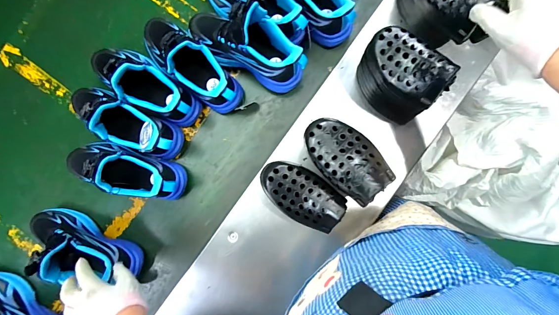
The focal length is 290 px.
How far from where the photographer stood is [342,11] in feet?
1.649

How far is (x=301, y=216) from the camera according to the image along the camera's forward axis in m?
0.476

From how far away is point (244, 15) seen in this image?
451 millimetres

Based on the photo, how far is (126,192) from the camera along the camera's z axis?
51.9 cm

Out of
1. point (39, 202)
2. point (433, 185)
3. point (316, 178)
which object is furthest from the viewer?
point (433, 185)

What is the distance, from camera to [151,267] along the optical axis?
0.594 m

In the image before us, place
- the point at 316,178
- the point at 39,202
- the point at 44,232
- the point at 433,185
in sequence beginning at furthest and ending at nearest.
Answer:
the point at 433,185
the point at 39,202
the point at 44,232
the point at 316,178

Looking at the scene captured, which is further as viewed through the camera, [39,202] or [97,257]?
[39,202]

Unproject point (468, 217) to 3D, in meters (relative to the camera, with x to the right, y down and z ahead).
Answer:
(0.619, 0.196, 0.932)

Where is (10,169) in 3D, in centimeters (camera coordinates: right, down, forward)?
(-58.3, 2.7, 61.5)

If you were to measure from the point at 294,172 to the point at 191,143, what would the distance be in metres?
0.259

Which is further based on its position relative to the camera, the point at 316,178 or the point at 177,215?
the point at 177,215

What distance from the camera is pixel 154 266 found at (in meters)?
0.595

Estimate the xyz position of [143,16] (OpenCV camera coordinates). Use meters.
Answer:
(-0.289, -0.299, 0.620)

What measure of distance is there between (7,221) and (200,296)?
0.463m

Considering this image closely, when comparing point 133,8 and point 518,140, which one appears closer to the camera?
point 133,8

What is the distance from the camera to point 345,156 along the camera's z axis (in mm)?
423

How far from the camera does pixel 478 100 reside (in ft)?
2.503

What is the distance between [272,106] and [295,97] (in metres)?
0.050

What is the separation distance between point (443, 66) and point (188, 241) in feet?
1.819

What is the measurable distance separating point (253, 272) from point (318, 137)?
0.321 metres

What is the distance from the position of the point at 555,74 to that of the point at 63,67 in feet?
2.736

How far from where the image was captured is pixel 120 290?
0.406 meters
